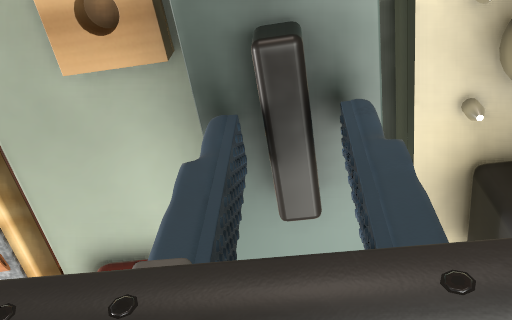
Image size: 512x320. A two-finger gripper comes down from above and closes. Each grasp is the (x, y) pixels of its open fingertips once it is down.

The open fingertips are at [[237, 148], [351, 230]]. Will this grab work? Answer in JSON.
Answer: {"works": false, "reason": "slips"}

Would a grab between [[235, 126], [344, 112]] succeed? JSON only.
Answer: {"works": true}

